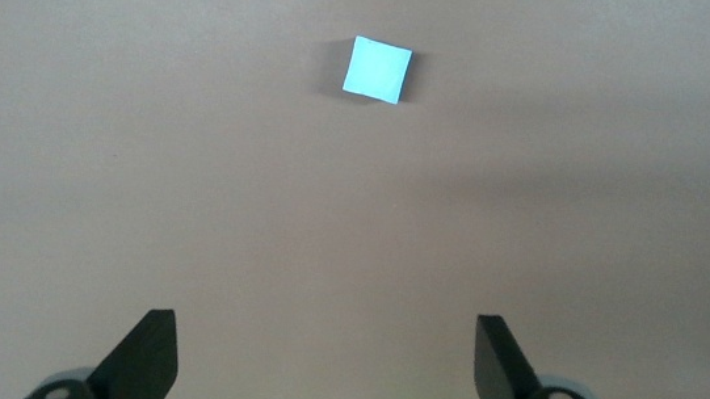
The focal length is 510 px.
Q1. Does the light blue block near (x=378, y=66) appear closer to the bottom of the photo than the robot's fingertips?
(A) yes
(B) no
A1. (B)

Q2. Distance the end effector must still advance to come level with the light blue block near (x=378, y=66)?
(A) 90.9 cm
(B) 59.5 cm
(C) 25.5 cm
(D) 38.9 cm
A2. (D)

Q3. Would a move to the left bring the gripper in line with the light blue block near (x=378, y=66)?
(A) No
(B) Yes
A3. (A)

